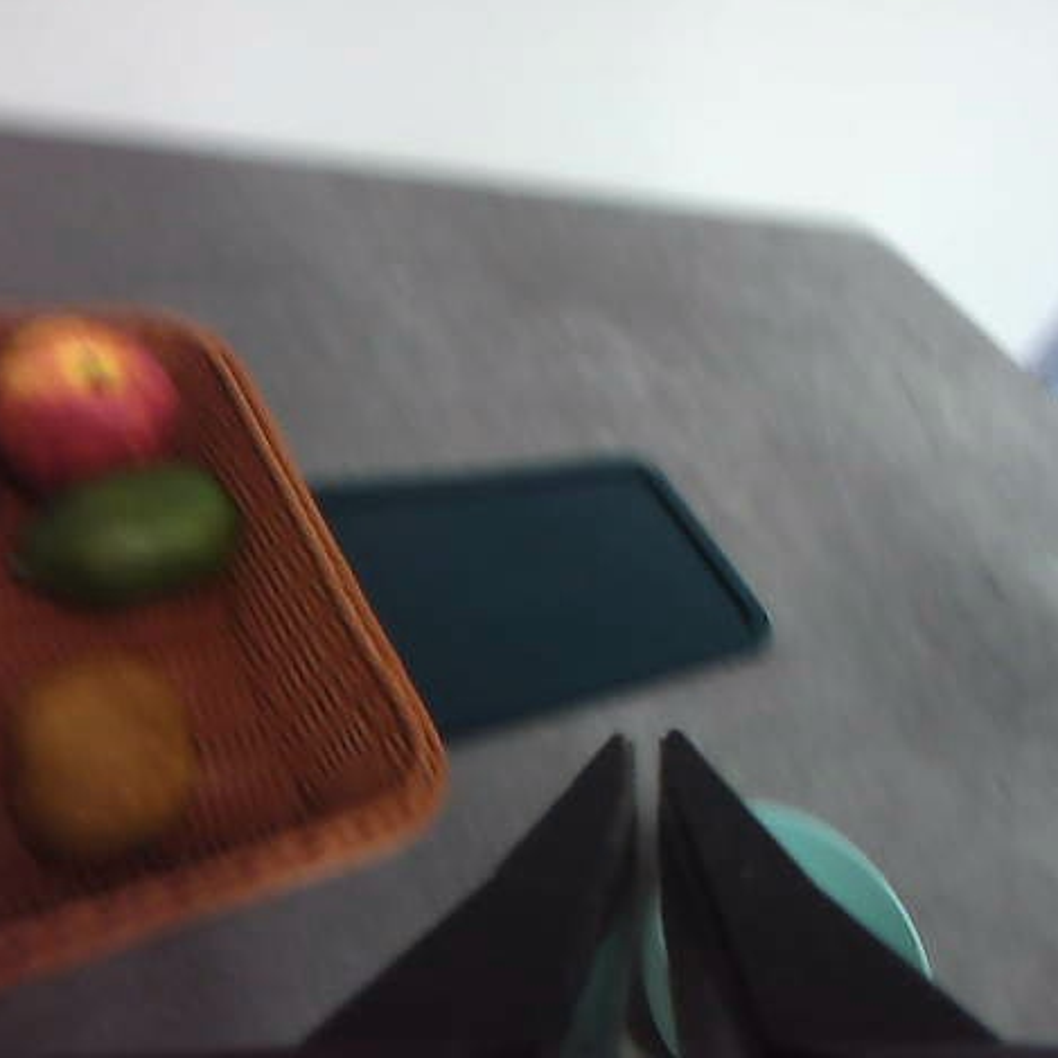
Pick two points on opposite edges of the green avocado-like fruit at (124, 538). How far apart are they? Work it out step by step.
Real size ≈ 4.9 cm
Opposite edges: (107, 476), (141, 598)
Size in the image = √((141 - 107)² + (598 - 476)²) = 127 px
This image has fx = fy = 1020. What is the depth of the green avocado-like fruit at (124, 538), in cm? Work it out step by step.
Distance from the camera = focal length × real size / size in the image = 1020 × 4.9 / 127 = 39.4 cm
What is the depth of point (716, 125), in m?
0.989
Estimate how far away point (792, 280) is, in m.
1.016
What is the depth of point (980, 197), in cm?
132.1
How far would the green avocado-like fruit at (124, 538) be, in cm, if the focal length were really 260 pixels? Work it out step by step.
Distance from the camera = focal length × real size / size in the image = 260 × 4.9 / 127 = 10.0 cm
